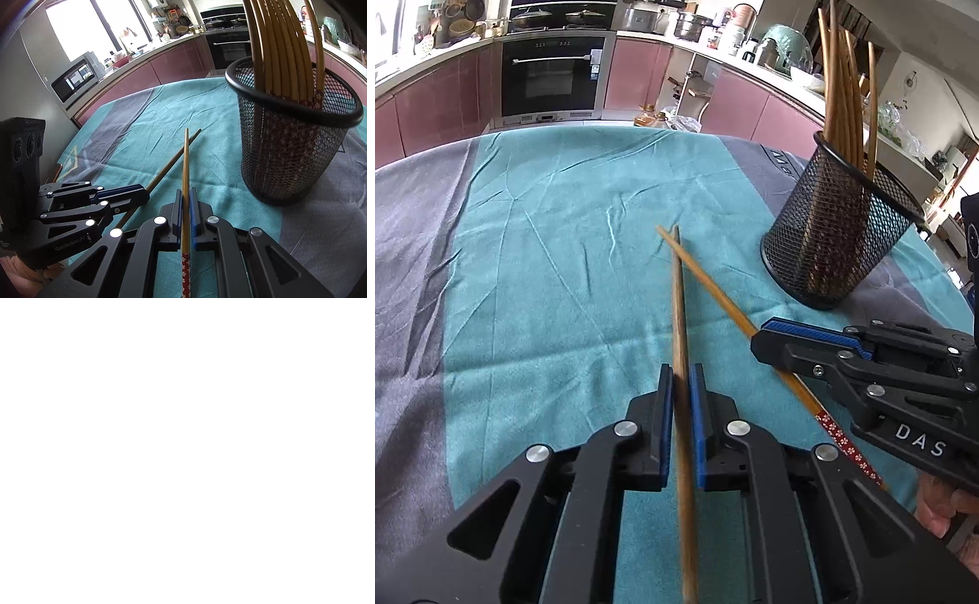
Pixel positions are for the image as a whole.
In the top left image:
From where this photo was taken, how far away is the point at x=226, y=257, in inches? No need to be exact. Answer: Approx. 2 in
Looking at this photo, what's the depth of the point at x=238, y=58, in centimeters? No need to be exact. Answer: Approx. 157 cm
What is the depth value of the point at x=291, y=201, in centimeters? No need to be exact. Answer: Approx. 8 cm
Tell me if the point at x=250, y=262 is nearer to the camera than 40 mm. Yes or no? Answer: No
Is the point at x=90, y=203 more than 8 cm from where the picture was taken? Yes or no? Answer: Yes
